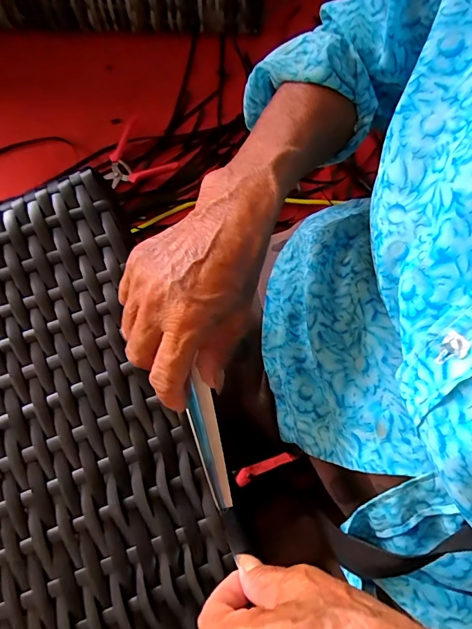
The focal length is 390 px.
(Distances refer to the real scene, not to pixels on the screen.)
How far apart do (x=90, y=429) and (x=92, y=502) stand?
0.046m

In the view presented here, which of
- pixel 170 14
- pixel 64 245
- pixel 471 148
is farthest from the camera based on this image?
pixel 170 14

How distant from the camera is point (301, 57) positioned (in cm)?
26.0

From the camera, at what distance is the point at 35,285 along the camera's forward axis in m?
0.287

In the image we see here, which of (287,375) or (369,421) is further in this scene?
(287,375)

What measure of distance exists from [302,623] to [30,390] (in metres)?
0.215

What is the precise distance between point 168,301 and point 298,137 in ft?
0.435

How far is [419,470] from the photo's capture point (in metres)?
0.221

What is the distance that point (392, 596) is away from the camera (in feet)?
0.825

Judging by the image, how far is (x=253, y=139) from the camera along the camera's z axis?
25.2cm

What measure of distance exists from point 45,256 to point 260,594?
0.828ft

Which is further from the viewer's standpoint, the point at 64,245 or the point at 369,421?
the point at 64,245

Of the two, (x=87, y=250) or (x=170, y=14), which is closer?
(x=87, y=250)

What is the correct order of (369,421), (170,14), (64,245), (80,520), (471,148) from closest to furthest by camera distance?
1. (471,148)
2. (369,421)
3. (80,520)
4. (64,245)
5. (170,14)

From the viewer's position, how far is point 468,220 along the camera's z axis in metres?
0.164

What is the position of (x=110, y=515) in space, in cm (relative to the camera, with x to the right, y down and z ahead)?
(-8.0, 12.9, 26.2)

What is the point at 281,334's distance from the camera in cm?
30.4

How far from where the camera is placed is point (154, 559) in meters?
0.257

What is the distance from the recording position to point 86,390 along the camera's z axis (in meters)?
0.276

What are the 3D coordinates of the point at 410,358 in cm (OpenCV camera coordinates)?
(8.7, 2.2, 19.4)

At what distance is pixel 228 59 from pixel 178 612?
2.871 feet

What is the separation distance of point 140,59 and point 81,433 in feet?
2.703

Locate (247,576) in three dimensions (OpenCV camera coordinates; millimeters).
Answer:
(7, 145, 224)
